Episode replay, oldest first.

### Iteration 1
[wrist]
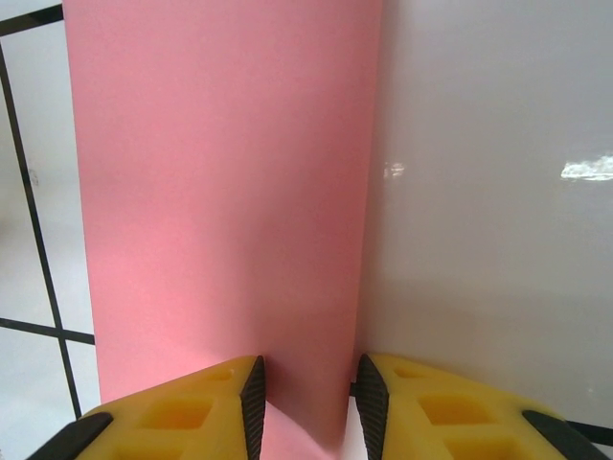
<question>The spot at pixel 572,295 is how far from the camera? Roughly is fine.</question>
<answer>~3 inches</answer>

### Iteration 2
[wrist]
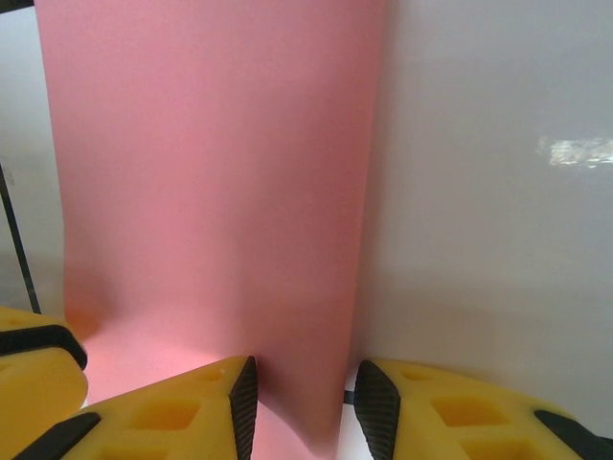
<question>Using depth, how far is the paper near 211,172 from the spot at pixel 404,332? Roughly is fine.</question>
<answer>~2 inches</answer>
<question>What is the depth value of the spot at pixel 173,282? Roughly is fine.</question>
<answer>~4 inches</answer>
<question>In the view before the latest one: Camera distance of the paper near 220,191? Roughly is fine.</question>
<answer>~4 inches</answer>
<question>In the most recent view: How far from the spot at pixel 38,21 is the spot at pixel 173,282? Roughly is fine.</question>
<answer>~3 inches</answer>

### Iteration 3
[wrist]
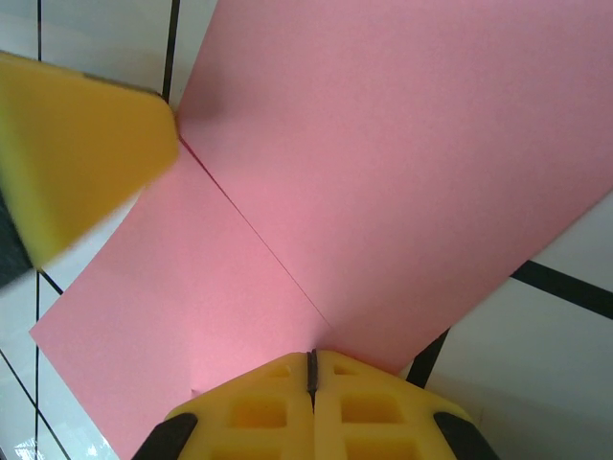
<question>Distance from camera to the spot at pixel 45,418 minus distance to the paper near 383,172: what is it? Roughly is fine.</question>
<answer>~6 inches</answer>
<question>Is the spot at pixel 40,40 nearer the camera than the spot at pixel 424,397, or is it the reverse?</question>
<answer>the spot at pixel 424,397</answer>

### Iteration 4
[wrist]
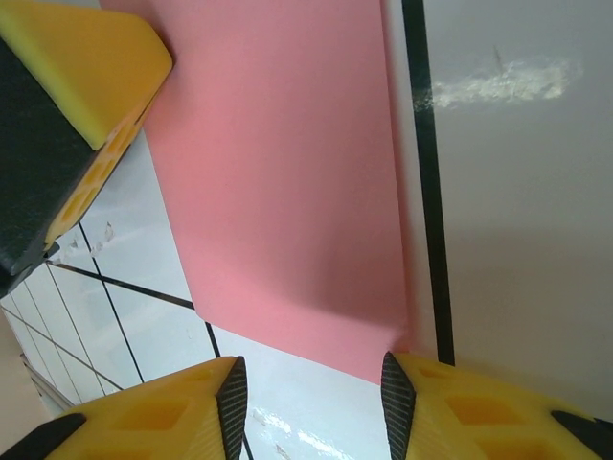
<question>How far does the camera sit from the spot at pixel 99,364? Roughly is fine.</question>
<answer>~12 inches</answer>
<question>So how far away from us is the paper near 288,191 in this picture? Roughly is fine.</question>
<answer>~4 inches</answer>
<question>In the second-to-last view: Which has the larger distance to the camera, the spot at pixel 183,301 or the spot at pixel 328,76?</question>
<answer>the spot at pixel 183,301</answer>
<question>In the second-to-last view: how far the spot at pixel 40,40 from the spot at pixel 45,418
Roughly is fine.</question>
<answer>~8 inches</answer>
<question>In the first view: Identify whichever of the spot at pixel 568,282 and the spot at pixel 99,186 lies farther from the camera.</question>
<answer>the spot at pixel 99,186</answer>
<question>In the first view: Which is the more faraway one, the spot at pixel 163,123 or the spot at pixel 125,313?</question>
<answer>the spot at pixel 125,313</answer>
